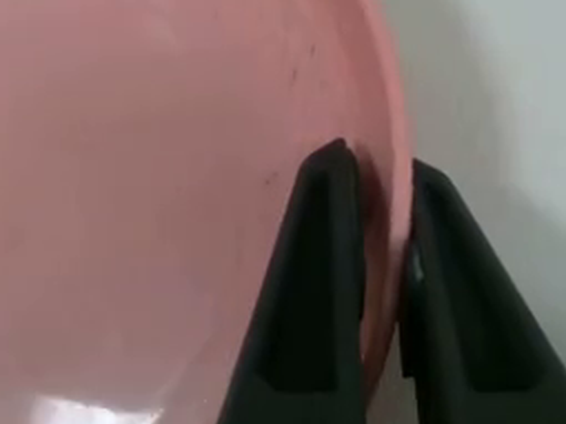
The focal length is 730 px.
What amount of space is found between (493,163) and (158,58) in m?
0.073

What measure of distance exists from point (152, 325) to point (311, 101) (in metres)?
0.053

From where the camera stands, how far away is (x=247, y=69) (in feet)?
0.476

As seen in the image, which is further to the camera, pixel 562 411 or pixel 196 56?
pixel 196 56

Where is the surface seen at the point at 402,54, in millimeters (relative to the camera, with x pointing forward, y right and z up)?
(136, 23, 30)

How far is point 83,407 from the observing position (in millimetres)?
143

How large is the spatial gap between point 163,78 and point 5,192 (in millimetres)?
42

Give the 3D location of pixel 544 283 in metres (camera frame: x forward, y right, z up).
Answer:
(0.118, 0.044, -0.012)

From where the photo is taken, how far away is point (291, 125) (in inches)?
5.50

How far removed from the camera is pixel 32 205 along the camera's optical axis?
0.155 metres

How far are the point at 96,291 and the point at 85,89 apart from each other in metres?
0.044

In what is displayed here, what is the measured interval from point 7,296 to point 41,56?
0.173 feet

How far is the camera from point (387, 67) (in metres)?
0.118

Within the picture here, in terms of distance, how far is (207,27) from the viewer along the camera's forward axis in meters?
0.150

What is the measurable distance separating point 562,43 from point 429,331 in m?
0.069

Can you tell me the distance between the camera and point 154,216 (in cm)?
14.7

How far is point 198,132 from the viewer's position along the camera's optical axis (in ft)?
0.484

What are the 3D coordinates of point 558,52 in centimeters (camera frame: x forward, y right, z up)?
(12.7, 4.9, 2.9)

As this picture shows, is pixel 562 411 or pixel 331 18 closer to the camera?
pixel 562 411

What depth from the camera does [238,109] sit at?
0.145m
